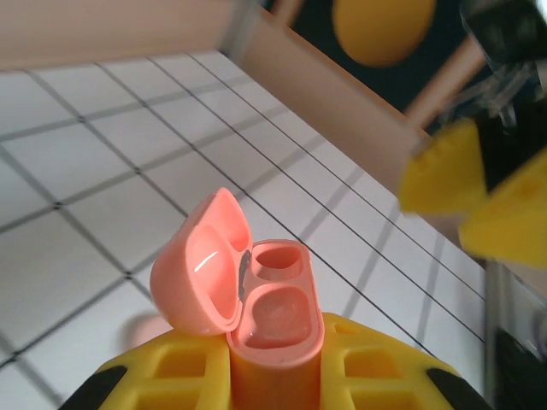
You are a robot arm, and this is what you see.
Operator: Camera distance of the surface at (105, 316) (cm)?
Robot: Approximately 28.2cm.
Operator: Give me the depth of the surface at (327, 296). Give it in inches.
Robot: About 16.2in from the camera.
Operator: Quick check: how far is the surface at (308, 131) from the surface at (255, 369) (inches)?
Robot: 25.2in
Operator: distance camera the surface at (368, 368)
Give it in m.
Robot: 0.071m or so.
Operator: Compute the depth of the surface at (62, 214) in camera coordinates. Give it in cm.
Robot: About 32.3cm.
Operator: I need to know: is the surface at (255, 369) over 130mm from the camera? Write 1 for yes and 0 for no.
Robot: 0
